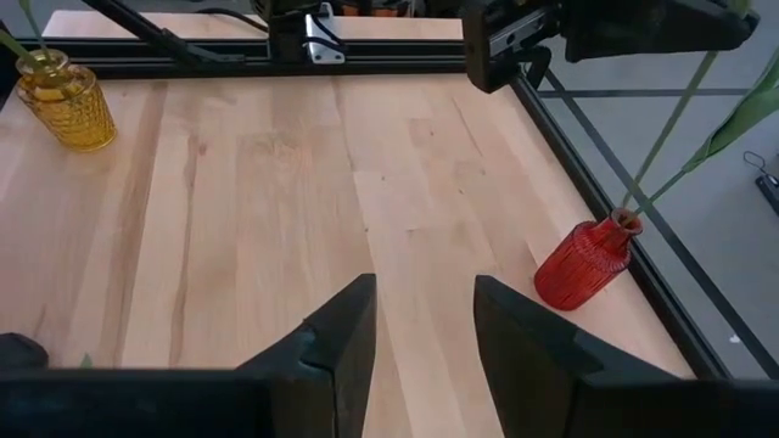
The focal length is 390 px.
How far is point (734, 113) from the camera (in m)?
0.278
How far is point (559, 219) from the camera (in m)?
0.502
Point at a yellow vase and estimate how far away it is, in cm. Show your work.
Pixel: (57, 89)
Endpoints: (42, 121), (92, 74)
Size in pixels = sqrt((92 - 42)^2 + (121 - 74)^2) = 69 px
Actual size ≈ 7.3 cm
Distance = focal length * actual size / size in pixels = 390 * 7.3 / 69 = 41.3 cm
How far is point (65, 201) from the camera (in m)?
0.424
